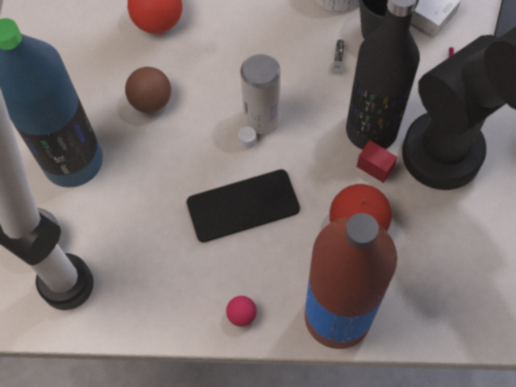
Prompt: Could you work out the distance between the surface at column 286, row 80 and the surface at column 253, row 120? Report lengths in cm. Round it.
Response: 11

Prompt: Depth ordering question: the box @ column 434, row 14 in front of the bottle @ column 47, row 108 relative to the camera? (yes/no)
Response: no

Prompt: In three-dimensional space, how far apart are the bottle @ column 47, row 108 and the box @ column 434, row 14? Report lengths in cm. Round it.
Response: 60

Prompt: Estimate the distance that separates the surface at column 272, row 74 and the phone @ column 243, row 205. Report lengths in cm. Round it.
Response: 19

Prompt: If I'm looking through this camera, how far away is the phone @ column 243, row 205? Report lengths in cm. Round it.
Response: 107

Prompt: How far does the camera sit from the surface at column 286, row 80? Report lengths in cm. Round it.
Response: 116

